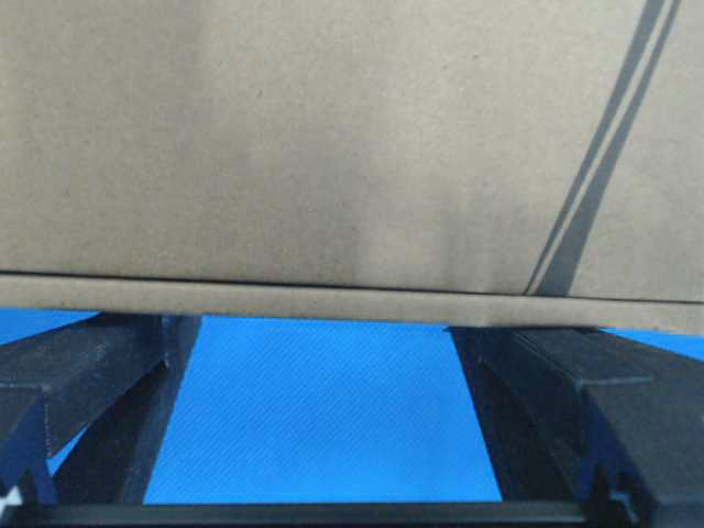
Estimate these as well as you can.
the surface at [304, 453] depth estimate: 20.7 centimeters
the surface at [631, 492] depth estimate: 8.4 centimeters
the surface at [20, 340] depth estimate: 11.4 centimeters
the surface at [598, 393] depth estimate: 9.2 centimeters
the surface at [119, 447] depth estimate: 12.9 centimeters
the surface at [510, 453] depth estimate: 12.8 centimeters
